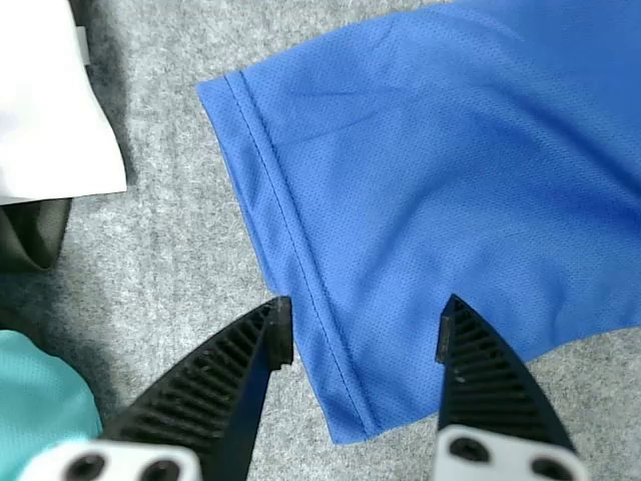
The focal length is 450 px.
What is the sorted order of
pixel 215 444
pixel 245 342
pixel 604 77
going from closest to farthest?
pixel 215 444 < pixel 245 342 < pixel 604 77

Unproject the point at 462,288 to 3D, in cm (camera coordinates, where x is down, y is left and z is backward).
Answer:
(2.2, -6.5, -19.5)

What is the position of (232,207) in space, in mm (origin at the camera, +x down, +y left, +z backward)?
(-12, 32, -194)

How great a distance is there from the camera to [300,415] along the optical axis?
0.210m

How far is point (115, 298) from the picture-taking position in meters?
0.202

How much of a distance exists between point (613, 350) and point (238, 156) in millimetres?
182

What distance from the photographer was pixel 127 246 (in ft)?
0.648

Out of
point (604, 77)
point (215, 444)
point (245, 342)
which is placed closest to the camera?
point (215, 444)

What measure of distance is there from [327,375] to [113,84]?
15.1 cm

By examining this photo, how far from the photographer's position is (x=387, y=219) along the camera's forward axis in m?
0.192

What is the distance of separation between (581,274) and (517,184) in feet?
0.156

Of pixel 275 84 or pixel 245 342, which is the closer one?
pixel 245 342

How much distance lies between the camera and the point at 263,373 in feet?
0.376

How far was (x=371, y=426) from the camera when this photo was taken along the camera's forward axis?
0.198 metres

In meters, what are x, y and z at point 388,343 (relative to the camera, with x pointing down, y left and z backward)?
(0.047, -0.035, -0.200)

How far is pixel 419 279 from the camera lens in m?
0.196

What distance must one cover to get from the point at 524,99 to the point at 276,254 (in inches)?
4.60

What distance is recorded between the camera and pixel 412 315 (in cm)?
19.8

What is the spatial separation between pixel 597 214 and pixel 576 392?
0.081 meters

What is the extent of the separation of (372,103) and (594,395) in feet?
0.533

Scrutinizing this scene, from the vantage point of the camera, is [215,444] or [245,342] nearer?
[215,444]

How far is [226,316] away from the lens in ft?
0.662
